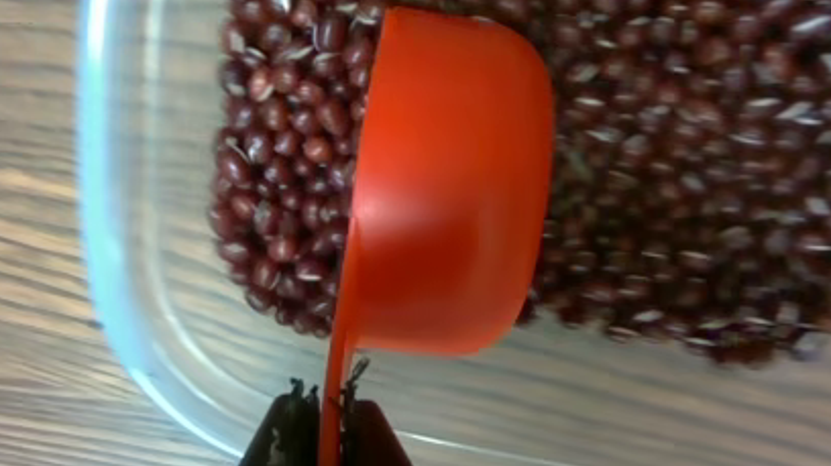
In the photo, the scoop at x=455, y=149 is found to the right of the gripper.
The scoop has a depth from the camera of 4 in.
